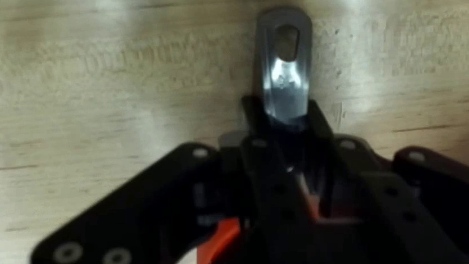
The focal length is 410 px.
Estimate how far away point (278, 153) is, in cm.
12.1
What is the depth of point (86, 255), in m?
0.08
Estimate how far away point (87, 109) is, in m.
0.17
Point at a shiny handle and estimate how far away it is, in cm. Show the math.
Position in the image: (285, 85)
Edge pixels: (281, 127), (285, 7)
Size in pixels = √((285 − 281)² + (127 − 7)²) = 120 px
Real size ≈ 4.4 cm
Distance = focal length × real size ÷ size in pixels = 410 × 4.4 ÷ 120 = 15.0 cm
